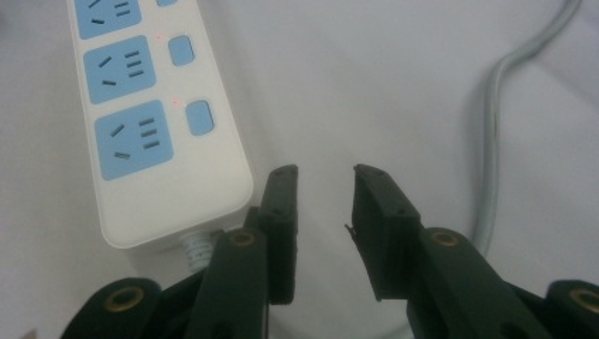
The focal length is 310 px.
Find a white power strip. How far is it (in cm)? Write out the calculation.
Pixel: (173, 180)
Edge pixels: (86, 128), (230, 106)
Apparent span = √((230 - 86)² + (128 - 106)²) = 146 px
Actual span ≈ 7.1 cm
Depth = focal length × actual span / apparent span = 310 × 7.1 / 146 = 15.1 cm
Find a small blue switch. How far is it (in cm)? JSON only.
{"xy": [180, 44], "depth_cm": 16.3}
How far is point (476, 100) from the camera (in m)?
0.181
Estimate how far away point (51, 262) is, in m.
0.158
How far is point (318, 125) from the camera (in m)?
0.179
